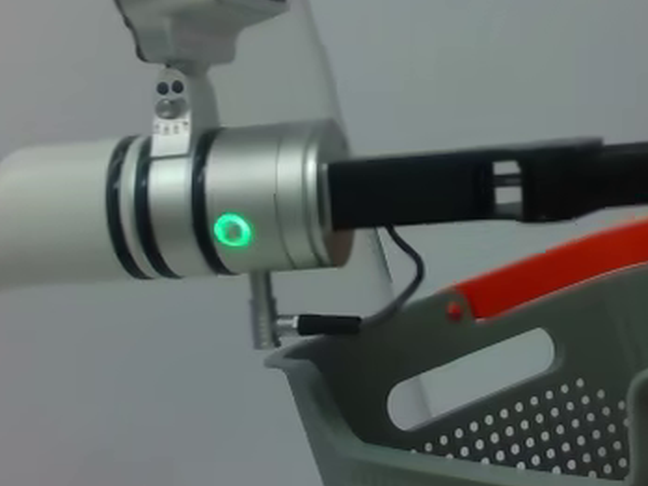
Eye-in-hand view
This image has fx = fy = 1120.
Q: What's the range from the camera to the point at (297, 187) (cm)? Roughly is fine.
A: Approximately 45 cm.
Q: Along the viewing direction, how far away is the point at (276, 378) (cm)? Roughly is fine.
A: Maybe 92 cm.
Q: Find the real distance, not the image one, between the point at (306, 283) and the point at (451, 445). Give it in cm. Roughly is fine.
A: Close to 35 cm.
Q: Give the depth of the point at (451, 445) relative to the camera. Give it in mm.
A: 602 mm or so.
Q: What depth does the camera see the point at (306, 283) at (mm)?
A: Roughly 938 mm.
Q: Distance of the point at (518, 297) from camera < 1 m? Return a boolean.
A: true
